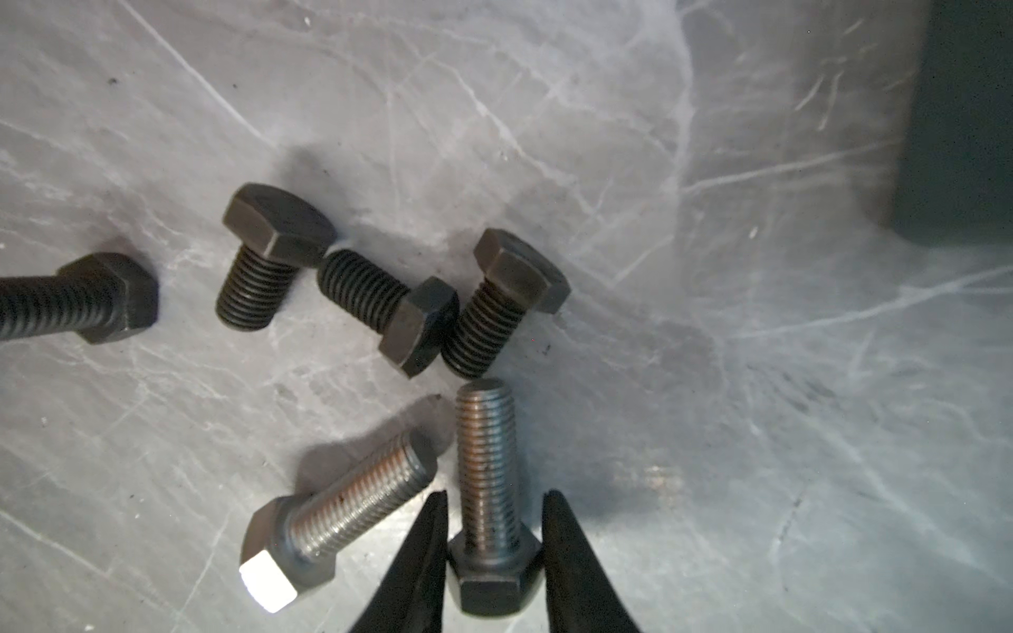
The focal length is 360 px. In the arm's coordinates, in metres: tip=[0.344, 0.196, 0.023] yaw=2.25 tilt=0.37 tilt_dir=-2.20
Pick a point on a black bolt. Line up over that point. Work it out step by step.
Black bolt: at (77, 298)
Spot straight below the gripper: (491, 510)
Offset right in the image: about -0.105 m
Offset up in the image: about 0.054 m
Image right, in the arm's axes = (cos(yaw), sin(yaw)) = (cos(2.25), sin(2.25)) = (-0.628, 0.778)
Image up, in the arm's axes = (-sin(yaw), cos(yaw)) = (-0.778, -0.628)
Move = offset right * image right + offset up * image up = -0.105 * (-0.628, 0.778) + 0.054 * (-0.778, -0.628) = (0.024, -0.116) m
Goal = tip + move = (0.344, 0.196) + (0.024, -0.116) = (0.368, 0.080) m
Length of the move = sqrt(0.024^2 + (-0.116)^2) = 0.118 m
Lined up before moving (within 0.02 m)? 0.118 >= 0.02, so no
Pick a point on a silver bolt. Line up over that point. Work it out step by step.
Silver bolt: at (487, 438)
Spot straight below the gripper: (491, 510)
Offset right in the image: about -0.001 m
Offset up in the image: about 0.021 m
Image right, in the arm's axes = (cos(yaw), sin(yaw)) = (cos(2.25), sin(2.25)) = (-0.628, 0.778)
Image up, in the arm's axes = (-sin(yaw), cos(yaw)) = (-0.778, -0.628)
Move = offset right * image right + offset up * image up = -0.001 * (-0.628, 0.778) + 0.021 * (-0.778, -0.628) = (-0.016, -0.014) m
Goal = tip + move = (0.344, 0.196) + (-0.016, -0.014) = (0.328, 0.182) m
Length of the move = sqrt((-0.016)^2 + (-0.014)^2) = 0.021 m
Lined up before moving (within 0.02 m)? 0.021 >= 0.02, so no
